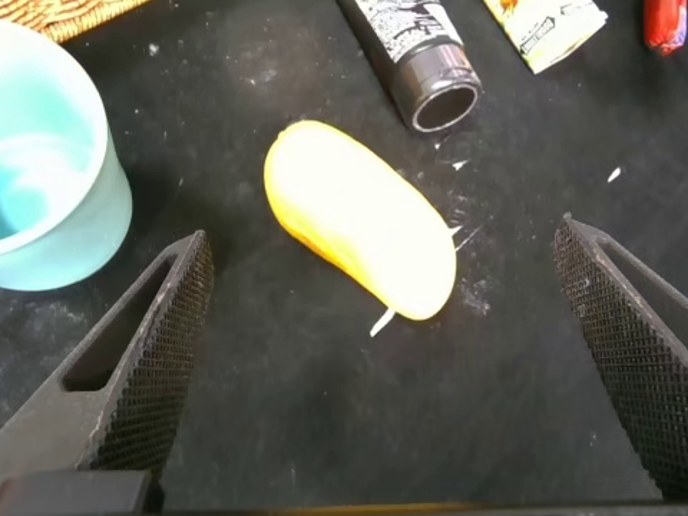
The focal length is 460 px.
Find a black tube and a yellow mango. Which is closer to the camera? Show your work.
Black tube: at (403, 27), depth ≈ 26.8 cm
Yellow mango: at (349, 208), depth ≈ 22.2 cm
Compare the depths: 22.2 < 26.8
Closer to the camera: yellow mango
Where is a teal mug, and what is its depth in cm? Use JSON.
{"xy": [15, 192], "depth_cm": 22.1}
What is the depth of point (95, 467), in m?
0.06
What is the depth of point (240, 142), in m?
0.26
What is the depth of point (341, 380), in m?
0.24
